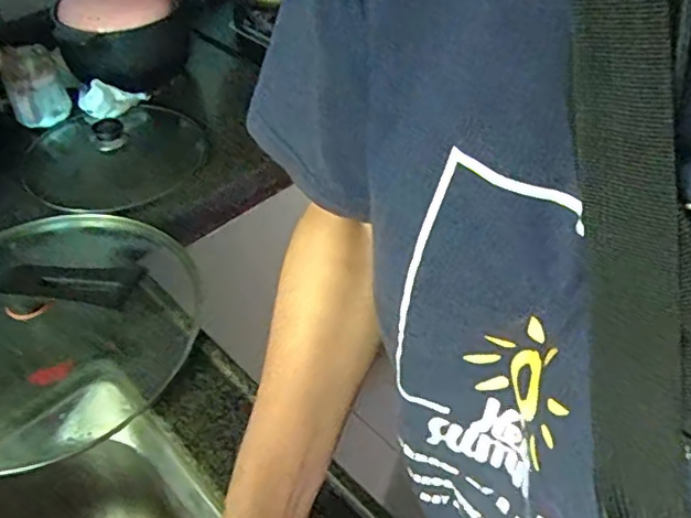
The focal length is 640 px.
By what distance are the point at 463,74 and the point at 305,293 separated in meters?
0.222

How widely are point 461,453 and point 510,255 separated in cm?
14.4

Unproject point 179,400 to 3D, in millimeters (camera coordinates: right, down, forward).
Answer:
(-167, 141, 642)

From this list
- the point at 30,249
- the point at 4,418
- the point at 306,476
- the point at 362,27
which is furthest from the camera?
the point at 30,249

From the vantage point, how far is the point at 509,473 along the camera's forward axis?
33.9cm

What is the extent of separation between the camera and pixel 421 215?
0.264 m

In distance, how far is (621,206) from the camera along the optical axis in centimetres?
19.2

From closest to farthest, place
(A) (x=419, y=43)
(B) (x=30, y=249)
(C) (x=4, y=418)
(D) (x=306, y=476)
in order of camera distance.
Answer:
(A) (x=419, y=43) → (D) (x=306, y=476) → (C) (x=4, y=418) → (B) (x=30, y=249)

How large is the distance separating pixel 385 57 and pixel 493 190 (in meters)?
0.078

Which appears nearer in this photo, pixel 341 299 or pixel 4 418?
pixel 341 299

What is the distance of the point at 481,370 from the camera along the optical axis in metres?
0.312

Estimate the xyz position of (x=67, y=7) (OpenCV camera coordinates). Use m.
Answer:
(-0.441, -0.400, 0.993)

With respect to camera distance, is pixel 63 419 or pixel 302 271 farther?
pixel 63 419

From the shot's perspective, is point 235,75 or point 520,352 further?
point 235,75

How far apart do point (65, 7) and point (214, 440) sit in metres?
0.759

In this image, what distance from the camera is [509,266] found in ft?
0.832

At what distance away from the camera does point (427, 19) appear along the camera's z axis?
23.8cm

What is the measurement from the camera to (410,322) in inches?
11.80

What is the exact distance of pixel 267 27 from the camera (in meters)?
1.159

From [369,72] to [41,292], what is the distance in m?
0.469

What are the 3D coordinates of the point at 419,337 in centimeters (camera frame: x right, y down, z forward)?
(3.5, 3.7, 30.7)

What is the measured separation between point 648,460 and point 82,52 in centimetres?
95.7

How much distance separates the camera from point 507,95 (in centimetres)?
21.9
